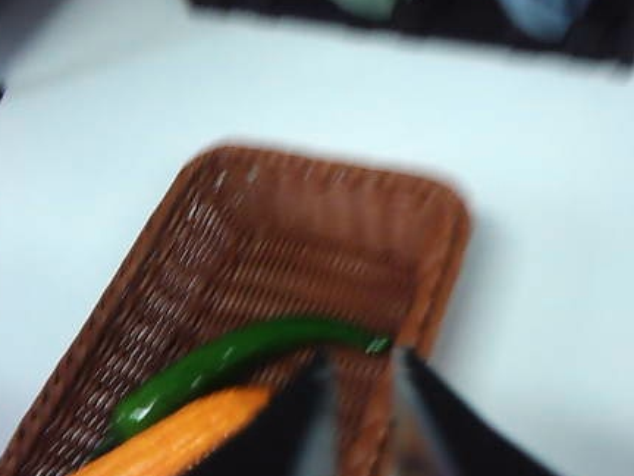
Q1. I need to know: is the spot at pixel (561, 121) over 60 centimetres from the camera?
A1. no

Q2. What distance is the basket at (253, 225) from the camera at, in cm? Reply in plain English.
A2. The camera is separated from the basket at (253, 225) by 46 centimetres.

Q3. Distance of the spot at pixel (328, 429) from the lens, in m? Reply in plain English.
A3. Seen from the camera, the spot at pixel (328, 429) lies at a depth of 0.11 metres.

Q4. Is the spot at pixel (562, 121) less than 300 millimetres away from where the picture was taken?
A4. no

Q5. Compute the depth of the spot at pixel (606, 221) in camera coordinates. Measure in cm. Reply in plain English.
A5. The spot at pixel (606, 221) lies at roughly 42 centimetres from the camera.

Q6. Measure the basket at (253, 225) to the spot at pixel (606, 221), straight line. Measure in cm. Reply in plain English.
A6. The direct distance between the basket at (253, 225) and the spot at pixel (606, 221) works out to 24 centimetres.

